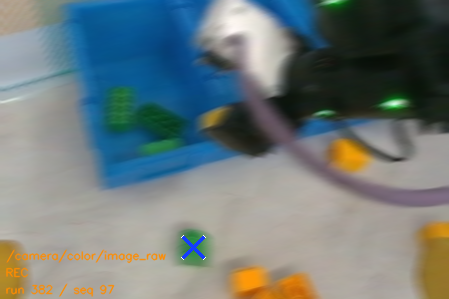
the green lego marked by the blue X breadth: 0.034 meters
